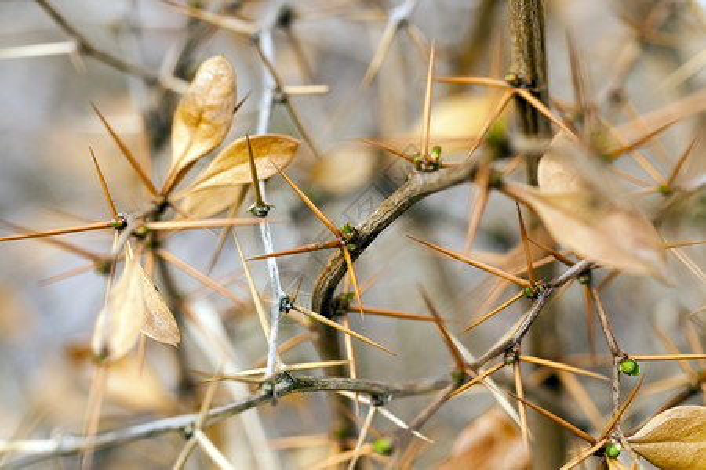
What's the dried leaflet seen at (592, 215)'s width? That'd be about 9 mm.
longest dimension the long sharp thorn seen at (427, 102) About 18 mm, I think.
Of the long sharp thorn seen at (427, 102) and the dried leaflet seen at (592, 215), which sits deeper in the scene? It's the long sharp thorn.
